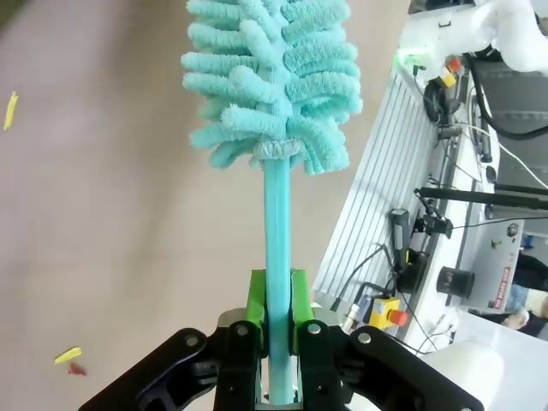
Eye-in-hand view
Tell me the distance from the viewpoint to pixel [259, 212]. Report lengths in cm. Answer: 33.0 centimetres.
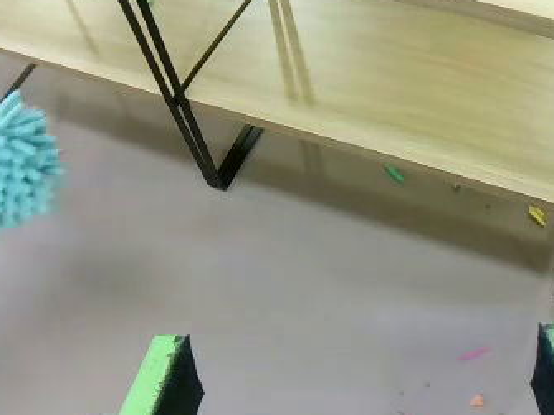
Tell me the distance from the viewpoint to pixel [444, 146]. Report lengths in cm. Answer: 48.1 centimetres.
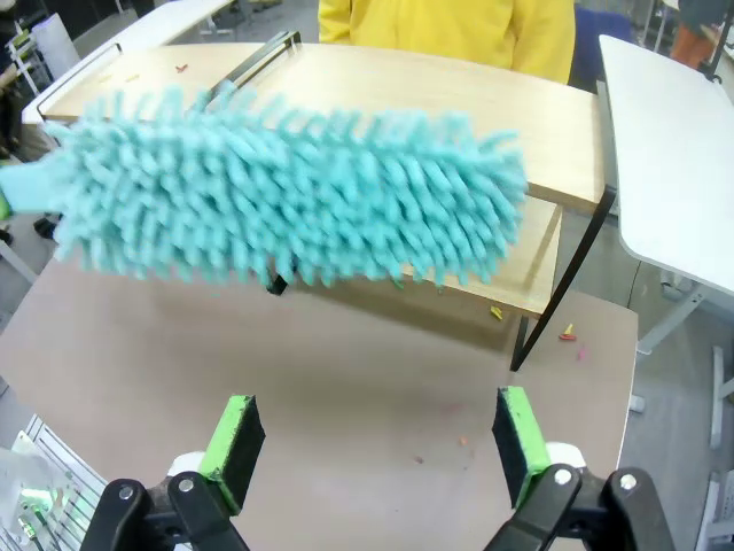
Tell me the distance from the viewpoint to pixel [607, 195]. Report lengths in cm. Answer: 29.5 centimetres.
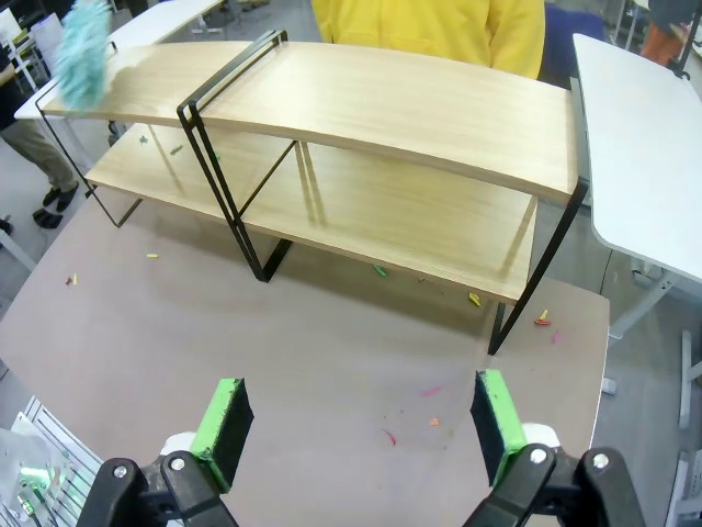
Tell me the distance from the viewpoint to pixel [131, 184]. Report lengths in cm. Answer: 62.6 centimetres.
